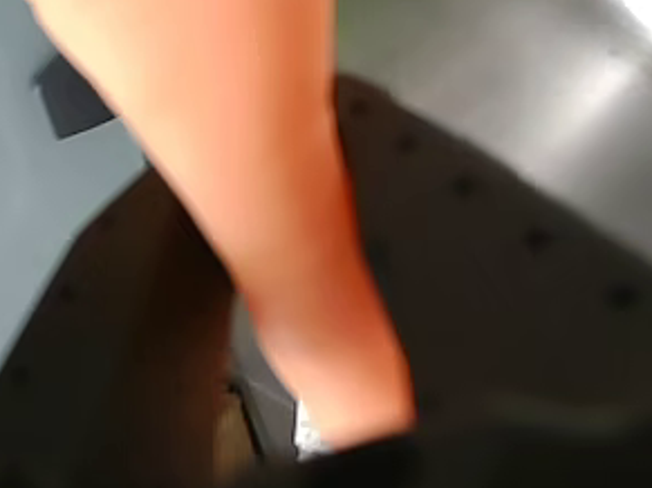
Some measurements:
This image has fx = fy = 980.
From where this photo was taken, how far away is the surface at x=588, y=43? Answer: Around 26.1 centimetres.
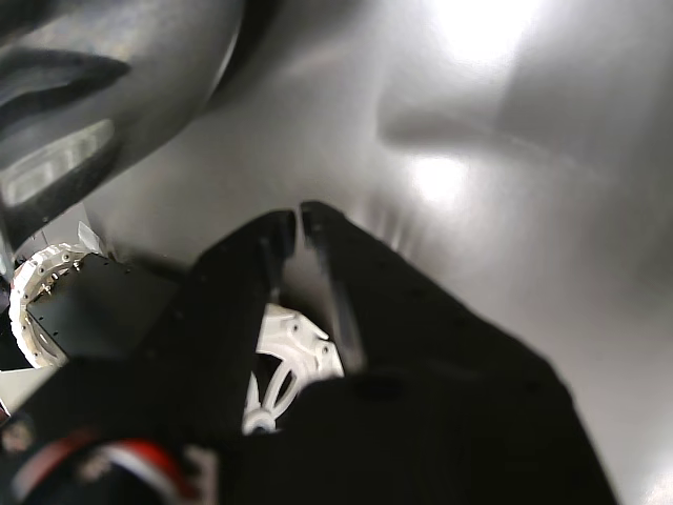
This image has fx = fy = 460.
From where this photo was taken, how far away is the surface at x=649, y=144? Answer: Around 8.5 centimetres.
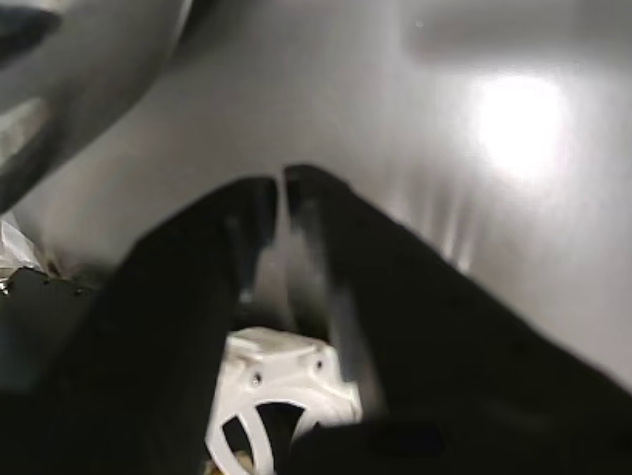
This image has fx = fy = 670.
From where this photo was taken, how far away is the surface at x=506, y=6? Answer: Around 11.5 centimetres.
